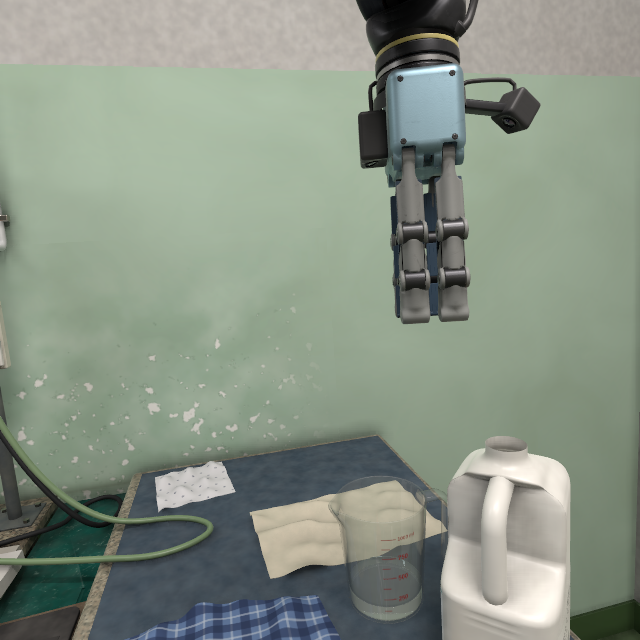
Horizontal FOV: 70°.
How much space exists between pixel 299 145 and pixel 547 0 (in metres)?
0.76

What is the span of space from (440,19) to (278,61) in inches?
32.83

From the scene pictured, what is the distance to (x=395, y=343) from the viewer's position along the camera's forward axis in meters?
1.19

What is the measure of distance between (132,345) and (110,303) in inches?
4.15

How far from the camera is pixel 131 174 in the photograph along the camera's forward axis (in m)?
1.00

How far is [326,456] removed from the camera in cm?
108.2

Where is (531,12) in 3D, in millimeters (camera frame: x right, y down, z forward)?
(539, -784, 1169)

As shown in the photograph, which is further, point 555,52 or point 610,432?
point 610,432

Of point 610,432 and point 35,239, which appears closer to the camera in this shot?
point 35,239

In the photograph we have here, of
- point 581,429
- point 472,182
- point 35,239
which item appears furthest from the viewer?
point 581,429

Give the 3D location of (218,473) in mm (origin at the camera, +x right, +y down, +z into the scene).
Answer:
(-228, 345, 1030)

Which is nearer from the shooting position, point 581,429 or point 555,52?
point 555,52

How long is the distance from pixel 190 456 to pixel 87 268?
494 mm

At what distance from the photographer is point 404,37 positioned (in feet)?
1.07

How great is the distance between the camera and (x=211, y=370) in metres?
1.09

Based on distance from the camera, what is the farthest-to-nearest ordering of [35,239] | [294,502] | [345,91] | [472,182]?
1. [472,182]
2. [345,91]
3. [35,239]
4. [294,502]

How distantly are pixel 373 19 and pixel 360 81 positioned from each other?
0.82m

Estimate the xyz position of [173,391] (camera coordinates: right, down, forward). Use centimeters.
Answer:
(-34.4, 16.8, 107.8)

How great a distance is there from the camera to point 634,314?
1357 millimetres

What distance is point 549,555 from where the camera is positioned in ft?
1.52

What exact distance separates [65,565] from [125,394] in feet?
1.16

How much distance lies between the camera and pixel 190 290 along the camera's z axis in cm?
105.9

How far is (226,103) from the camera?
1029 mm
